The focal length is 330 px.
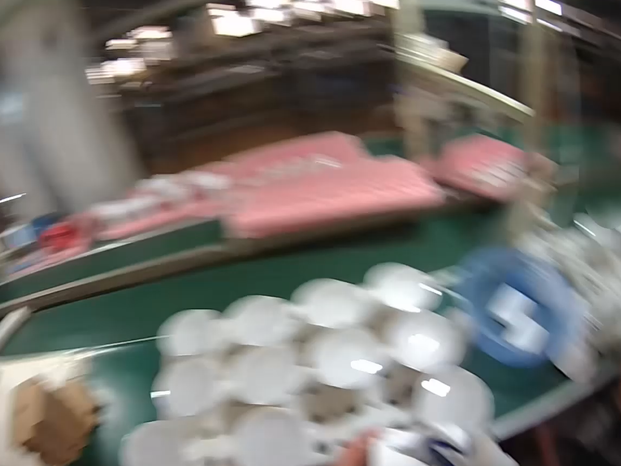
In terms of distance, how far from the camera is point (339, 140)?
1.395m

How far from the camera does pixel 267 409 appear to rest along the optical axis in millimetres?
478

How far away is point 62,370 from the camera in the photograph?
2.182ft

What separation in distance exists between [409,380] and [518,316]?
30.4 centimetres

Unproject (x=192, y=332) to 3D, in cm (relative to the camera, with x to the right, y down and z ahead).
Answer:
(-23.4, 19.6, 61.1)

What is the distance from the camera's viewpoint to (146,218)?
1179 mm

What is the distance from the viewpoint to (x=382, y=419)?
19.31 inches

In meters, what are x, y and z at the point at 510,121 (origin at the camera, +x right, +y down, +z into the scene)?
(0.488, -0.284, 0.674)

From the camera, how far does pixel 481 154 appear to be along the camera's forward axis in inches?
39.62

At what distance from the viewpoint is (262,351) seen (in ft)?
1.837

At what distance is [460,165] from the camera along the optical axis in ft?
3.289

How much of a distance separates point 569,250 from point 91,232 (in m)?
1.715

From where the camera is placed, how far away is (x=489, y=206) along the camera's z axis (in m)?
0.936

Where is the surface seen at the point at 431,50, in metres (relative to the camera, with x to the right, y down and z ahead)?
(0.415, -0.626, 0.954)
